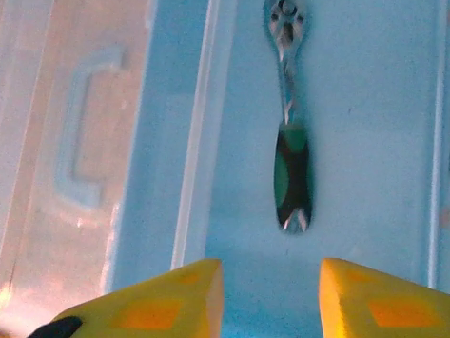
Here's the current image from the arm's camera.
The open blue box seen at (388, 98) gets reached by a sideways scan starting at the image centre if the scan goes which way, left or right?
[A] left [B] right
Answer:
B
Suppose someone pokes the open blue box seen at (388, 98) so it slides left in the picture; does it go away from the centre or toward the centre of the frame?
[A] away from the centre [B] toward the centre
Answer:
B
